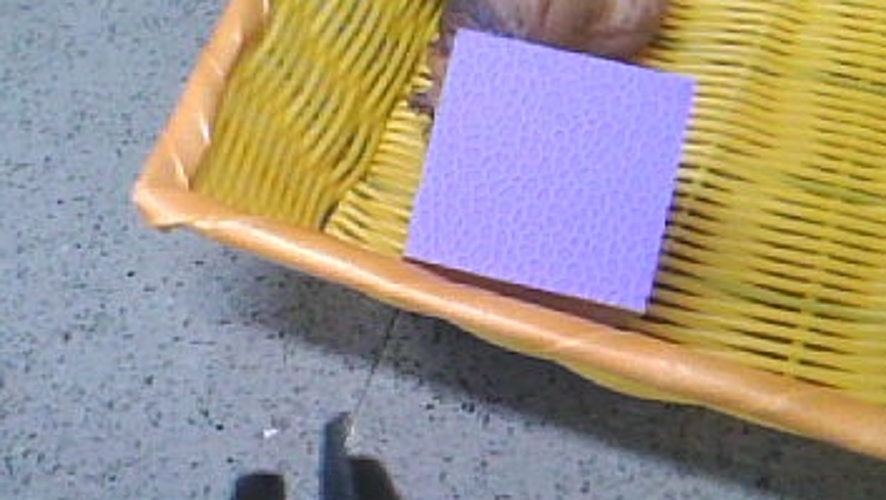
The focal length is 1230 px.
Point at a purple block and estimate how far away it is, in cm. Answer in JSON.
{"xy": [558, 146], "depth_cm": 30.2}
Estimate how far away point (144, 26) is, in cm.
43.7
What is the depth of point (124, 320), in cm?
36.8
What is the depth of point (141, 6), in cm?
44.3
